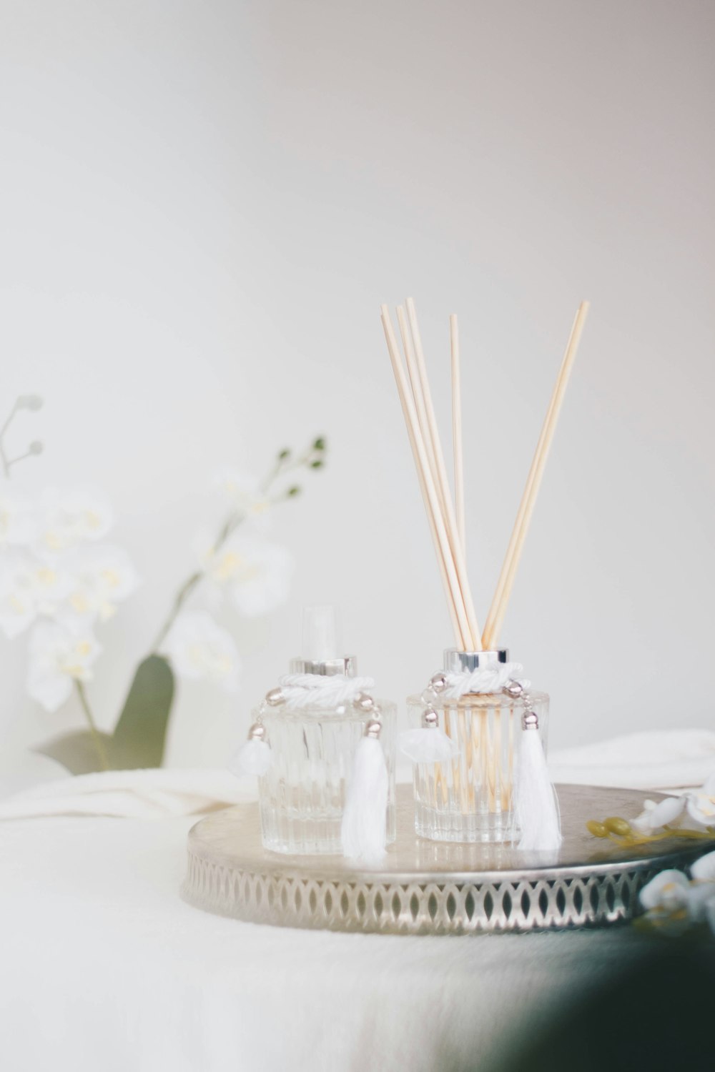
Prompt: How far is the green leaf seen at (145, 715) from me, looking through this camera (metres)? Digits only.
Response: 1.020

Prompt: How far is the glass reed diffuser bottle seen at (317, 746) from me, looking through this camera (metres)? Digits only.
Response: 0.716

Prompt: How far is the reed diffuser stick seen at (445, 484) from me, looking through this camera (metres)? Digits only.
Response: 0.758

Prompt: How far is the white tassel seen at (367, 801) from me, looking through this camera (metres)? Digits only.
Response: 0.678

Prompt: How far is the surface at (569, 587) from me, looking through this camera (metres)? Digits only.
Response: 1.122

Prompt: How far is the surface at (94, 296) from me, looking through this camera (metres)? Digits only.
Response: 1.089

